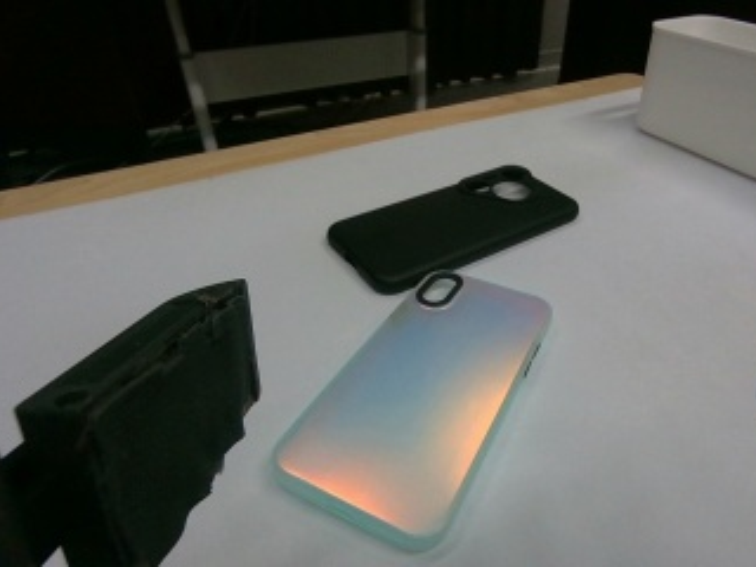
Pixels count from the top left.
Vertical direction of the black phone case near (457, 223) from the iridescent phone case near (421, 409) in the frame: up
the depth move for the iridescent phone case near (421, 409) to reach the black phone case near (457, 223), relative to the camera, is farther
